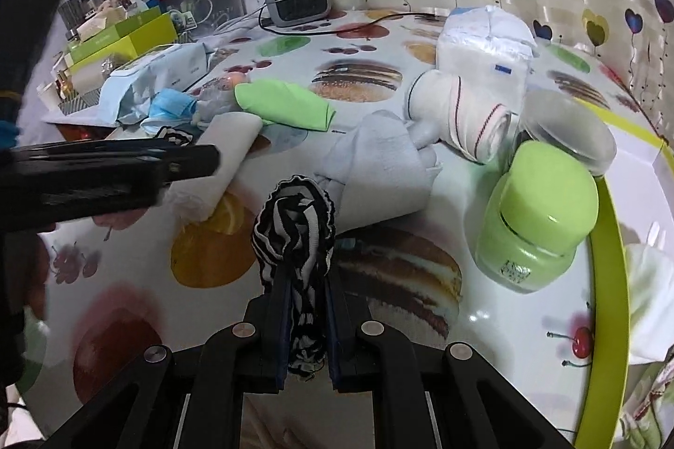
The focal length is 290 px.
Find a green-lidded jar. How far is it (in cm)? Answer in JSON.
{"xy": [535, 224], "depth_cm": 8.3}
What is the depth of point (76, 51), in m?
0.44
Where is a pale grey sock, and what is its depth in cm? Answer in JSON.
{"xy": [380, 168], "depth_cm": 13.7}
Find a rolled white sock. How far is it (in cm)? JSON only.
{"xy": [460, 116], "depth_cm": 15.6}
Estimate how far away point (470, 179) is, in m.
0.17
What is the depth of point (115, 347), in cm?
13.3
